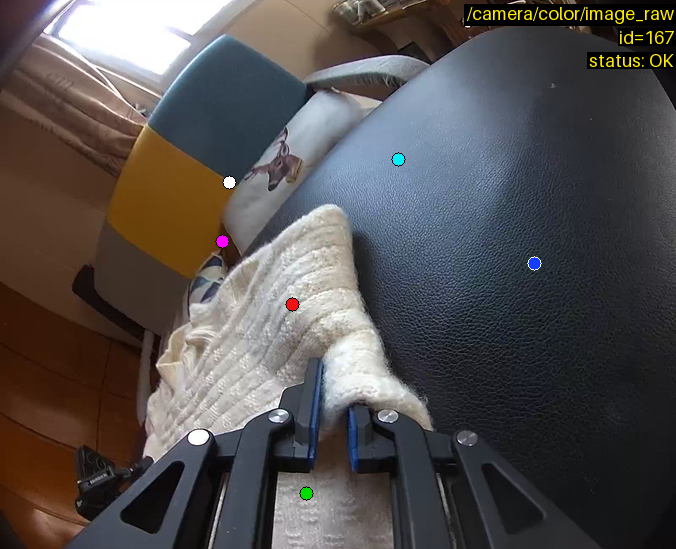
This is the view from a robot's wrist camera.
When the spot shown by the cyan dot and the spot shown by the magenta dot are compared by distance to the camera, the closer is the spot shown by the cyan dot.
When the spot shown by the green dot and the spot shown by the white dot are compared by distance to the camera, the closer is the spot shown by the green dot.
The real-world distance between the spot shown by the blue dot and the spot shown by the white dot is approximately 79.8 cm.
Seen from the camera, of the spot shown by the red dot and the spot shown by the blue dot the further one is the spot shown by the red dot.
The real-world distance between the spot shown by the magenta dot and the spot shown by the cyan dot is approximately 75.6 cm.
